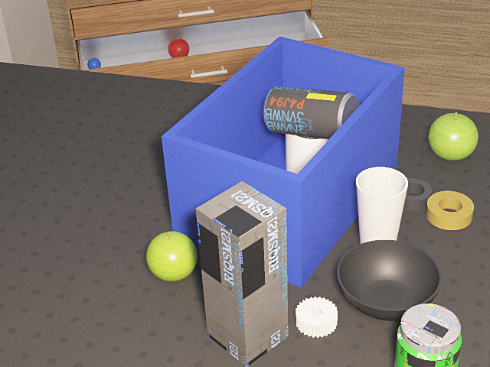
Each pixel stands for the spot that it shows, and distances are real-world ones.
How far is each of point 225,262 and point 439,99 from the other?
2398 millimetres

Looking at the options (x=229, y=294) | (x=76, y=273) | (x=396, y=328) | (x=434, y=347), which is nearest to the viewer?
(x=434, y=347)

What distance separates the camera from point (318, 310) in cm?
107.7

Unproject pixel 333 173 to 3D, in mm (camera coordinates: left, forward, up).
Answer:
(-111, 1110, 13)

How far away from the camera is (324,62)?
1283mm

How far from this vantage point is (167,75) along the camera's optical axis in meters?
2.681

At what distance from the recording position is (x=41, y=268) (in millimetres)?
1180

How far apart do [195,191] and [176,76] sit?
1.593 meters

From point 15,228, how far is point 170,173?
0.855ft

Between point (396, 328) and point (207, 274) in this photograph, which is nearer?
point (207, 274)

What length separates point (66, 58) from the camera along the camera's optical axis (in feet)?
11.698

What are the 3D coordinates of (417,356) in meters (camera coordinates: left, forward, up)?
(-0.181, 0.926, -0.181)

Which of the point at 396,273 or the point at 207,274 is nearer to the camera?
the point at 207,274

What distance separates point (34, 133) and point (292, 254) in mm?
551

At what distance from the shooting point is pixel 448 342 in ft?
3.003

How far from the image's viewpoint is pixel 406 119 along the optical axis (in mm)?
1430

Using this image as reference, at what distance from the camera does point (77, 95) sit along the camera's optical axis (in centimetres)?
153.0

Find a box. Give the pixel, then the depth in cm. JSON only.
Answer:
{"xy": [244, 271], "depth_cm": 94.1}
